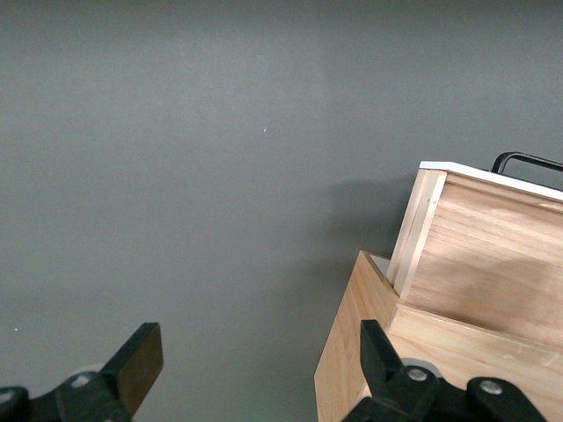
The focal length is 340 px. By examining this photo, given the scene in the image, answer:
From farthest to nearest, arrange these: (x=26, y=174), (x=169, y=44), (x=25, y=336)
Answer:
(x=25, y=336), (x=26, y=174), (x=169, y=44)

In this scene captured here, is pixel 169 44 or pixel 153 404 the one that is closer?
pixel 169 44

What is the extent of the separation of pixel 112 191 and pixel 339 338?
17.55 inches

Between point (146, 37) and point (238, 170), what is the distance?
24.4cm

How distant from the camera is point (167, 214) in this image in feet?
1.874

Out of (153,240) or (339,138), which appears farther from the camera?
(153,240)

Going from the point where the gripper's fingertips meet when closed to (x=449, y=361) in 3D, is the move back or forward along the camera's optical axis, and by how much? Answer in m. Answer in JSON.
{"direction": "forward", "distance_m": 0.215}

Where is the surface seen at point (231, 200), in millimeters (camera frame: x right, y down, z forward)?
(-86, -24, 563)

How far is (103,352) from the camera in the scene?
2.069ft

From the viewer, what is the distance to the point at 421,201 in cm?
41.2

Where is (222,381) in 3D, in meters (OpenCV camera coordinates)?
(-0.117, 0.315, 0.639)

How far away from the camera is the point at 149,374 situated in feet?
0.454

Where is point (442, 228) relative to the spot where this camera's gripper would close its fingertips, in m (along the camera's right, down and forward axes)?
(0.215, -0.045, 0.277)

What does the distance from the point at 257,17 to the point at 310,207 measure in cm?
30.1

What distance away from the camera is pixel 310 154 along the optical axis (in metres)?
0.545

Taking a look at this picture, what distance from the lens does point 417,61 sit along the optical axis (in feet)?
1.682

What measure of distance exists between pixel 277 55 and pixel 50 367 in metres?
0.695

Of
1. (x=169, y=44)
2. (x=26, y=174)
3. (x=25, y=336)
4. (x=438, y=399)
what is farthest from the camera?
(x=25, y=336)

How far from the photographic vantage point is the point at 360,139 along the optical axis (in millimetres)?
539

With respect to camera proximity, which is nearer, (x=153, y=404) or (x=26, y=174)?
(x=26, y=174)

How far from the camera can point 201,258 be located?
58.7cm

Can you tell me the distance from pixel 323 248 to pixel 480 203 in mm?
247

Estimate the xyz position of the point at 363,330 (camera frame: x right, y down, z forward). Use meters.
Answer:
(0.034, 0.049, 0.143)

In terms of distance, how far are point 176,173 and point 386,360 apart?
501 millimetres

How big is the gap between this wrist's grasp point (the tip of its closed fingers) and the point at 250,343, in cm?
49.0

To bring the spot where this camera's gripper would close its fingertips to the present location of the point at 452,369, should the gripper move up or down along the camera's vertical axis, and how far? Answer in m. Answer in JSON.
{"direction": "down", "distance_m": 0.113}

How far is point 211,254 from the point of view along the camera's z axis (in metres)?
0.585
